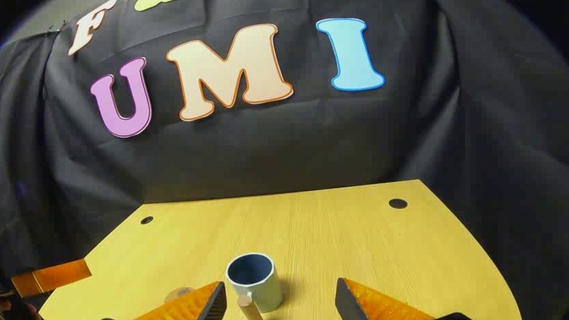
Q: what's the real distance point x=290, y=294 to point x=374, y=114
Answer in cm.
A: About 60.1 centimeters.
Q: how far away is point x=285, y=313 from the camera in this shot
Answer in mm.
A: Approximately 278 millimeters.
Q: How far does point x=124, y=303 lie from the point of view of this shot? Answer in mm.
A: It's roughly 286 millimeters from the lens.
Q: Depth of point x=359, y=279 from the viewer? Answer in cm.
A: The camera is 32.4 centimeters from point x=359, y=279.
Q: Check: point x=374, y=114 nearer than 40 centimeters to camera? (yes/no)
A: no
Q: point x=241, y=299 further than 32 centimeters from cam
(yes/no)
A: no
